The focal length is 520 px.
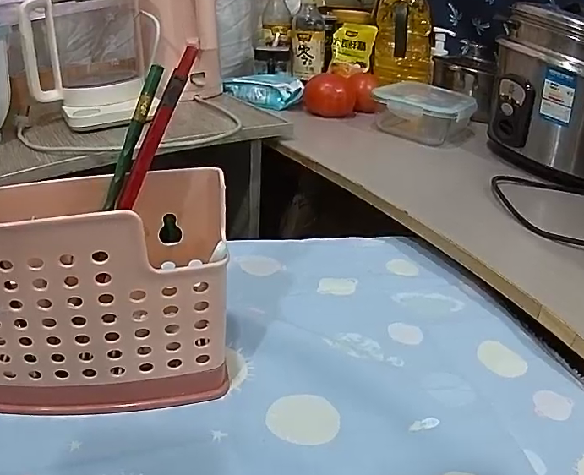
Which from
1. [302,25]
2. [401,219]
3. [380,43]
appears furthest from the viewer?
[302,25]

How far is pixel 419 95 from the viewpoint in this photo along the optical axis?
83.4cm

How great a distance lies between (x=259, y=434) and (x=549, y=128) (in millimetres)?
631

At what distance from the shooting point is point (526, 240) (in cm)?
54.9

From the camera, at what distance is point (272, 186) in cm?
91.6

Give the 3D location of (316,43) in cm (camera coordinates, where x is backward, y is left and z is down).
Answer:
(-104.3, -6.4, -40.5)

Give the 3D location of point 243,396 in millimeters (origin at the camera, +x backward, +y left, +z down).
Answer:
(-349, 32, 109)

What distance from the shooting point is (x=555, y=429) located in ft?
1.128

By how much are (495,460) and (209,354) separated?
20.8 centimetres

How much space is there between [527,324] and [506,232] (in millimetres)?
123

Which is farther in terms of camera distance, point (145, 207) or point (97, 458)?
point (145, 207)

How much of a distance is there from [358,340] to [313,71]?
0.775 metres

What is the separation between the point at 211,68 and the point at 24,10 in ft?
1.073

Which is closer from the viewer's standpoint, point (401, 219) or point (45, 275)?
point (45, 275)

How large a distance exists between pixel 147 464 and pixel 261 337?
14.8cm

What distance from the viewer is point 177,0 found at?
2.542 ft

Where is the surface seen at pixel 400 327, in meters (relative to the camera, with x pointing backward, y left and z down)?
(-0.437, -0.093, 0.073)

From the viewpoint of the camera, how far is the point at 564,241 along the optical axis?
22.07 inches

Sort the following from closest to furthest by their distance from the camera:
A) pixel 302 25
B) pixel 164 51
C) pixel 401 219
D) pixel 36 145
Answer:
pixel 401 219 < pixel 36 145 < pixel 164 51 < pixel 302 25

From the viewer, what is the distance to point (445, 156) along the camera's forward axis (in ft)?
2.527

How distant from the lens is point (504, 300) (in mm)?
507

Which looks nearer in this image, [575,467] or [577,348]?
[575,467]

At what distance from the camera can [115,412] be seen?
12.71 inches
